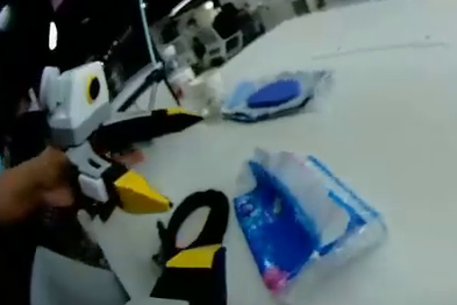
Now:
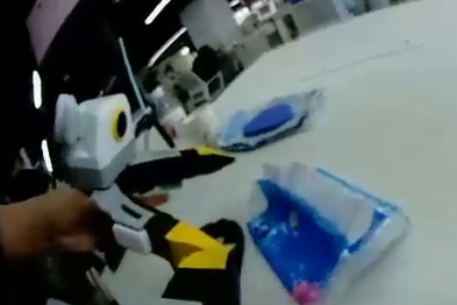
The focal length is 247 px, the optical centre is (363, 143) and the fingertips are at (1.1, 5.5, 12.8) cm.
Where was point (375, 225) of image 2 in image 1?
[351, 230]
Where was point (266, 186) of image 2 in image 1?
[256, 169]
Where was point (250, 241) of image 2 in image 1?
[234, 217]
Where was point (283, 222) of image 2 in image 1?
[267, 206]
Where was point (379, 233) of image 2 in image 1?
[352, 240]
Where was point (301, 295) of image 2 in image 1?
[271, 280]
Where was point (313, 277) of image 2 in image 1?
[285, 266]
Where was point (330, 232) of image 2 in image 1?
[307, 228]
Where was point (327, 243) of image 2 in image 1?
[303, 237]
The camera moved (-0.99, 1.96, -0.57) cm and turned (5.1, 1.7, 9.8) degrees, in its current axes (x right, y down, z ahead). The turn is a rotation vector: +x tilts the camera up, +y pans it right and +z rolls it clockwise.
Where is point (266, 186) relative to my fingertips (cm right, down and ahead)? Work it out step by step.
Match in image 1: (256, 169)
Lens distortion: small
With the camera's turn undone = (256, 169) rotated by (-5.1, -1.7, -9.8) degrees = (253, 211)
Shift in y = 211 − 186 = 25 px
Pixels from centre = 211 − 143 = 68 px
Depth = (focal length × move down − pixels from centre × move ahead) / shift = (247 × 1.96 − 68 × (-0.57)) / 25 = (484.12 − (-38.76)) / 25 = 522.88 / 25 = 20.9 cm
Right of the camera ≈ -8.8 cm
Down from the camera ≈ 3.9 cm
Offset = (right, down, depth) − fingertips = (-8.8, 3.9, 20.9) − (1.1, 5.5, 12.8) = (-9.9, -1.6, 8.1) cm
Between the fingers? no
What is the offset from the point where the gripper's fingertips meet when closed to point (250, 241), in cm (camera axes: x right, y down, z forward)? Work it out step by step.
Match in image 1: (234, 217)
Lens distortion: noticeable, but triangulation still works here
With the camera's turn undone = (234, 217) rotated by (-5.1, -1.7, -9.8) degrees = (237, 266)
Shift in y = 266 − 241 = 25 px
Pixels from centre = 266 − 143 = 123 px
Depth = (focal length × move down − pixels from centre × move ahead) / shift = (247 × 1.96 − 123 × (-0.57)) / 25 = (484.12 − (-70.11)) / 25 = 554.23 / 25 = 22.2 cm
Right of the camera ≈ -11.7 cm
Down from the camera ≈ 10.1 cm
Offset = (right, down, depth) − fingertips = (-11.7, 10.1, 22.2) − (1.1, 5.5, 12.8) = (-12.8, 4.6, 9.4) cm
Between the fingers? no
